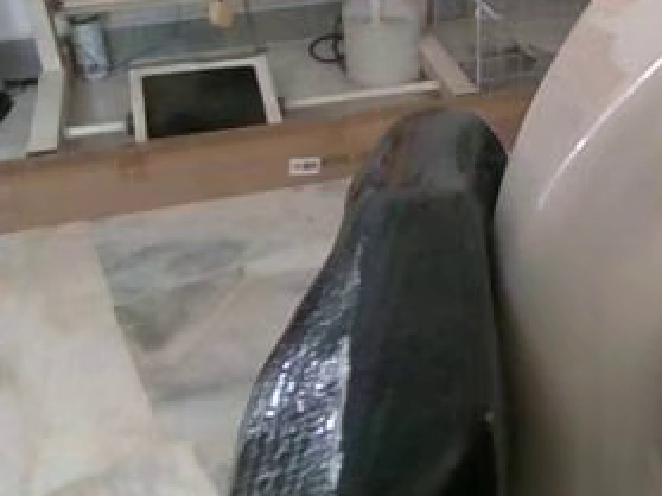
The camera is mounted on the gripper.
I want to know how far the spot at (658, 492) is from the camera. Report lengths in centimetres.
Roughly 7.6 cm from the viewpoint.
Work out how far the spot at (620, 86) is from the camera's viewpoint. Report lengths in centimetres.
It's about 6.0 cm away.
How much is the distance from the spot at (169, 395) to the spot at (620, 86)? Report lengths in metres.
About 1.214 m apart.
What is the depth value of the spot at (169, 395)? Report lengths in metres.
It's roughly 1.241 m from the lens.
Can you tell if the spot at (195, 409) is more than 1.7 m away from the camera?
No
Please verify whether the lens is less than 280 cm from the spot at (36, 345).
Yes
